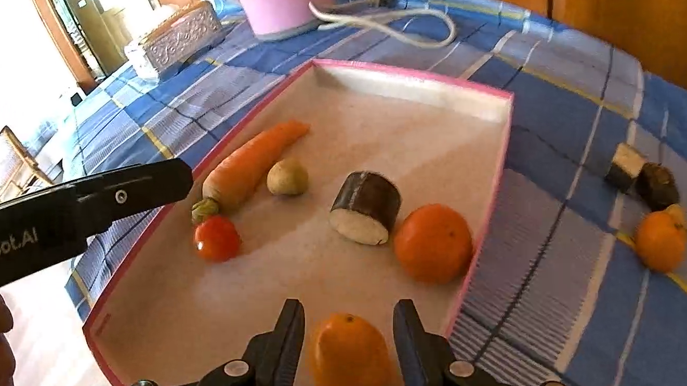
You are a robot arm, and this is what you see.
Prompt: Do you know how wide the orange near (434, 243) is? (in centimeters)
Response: Just about 3.7 cm.

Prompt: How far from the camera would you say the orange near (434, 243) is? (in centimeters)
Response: I'd estimate 14.3 cm.

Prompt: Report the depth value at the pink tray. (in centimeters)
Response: I'd estimate 17.6 cm.

